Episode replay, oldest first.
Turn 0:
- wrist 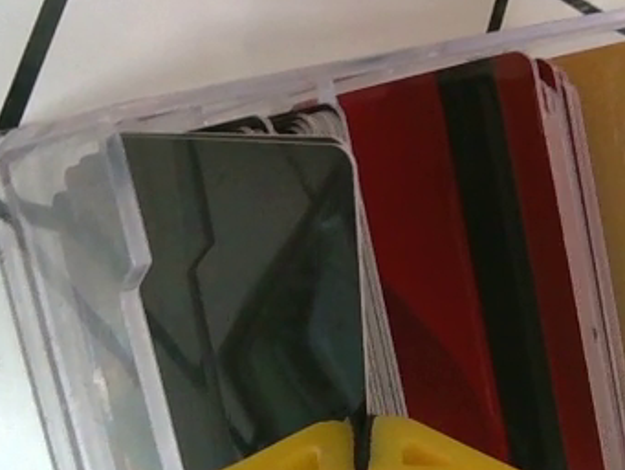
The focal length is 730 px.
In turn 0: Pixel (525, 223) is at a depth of 113 millimeters.
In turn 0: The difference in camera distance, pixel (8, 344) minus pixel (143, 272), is 33 millimeters.
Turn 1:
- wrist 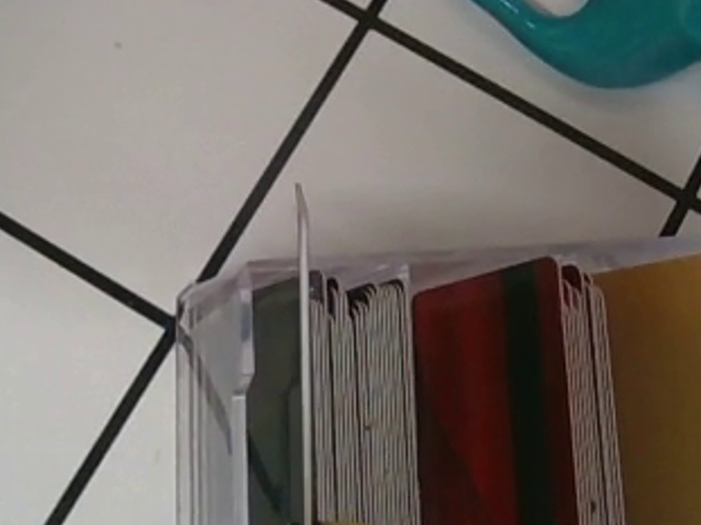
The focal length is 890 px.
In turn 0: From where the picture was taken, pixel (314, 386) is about 104 millimeters away.
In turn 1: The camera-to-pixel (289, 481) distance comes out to 174 millimeters.
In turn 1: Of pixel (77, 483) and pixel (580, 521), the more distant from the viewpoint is pixel (77, 483).
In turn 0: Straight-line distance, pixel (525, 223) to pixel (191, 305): 53 millimeters.
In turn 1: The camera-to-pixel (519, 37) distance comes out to 245 millimeters.
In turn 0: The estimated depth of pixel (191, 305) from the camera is 109 millimeters.
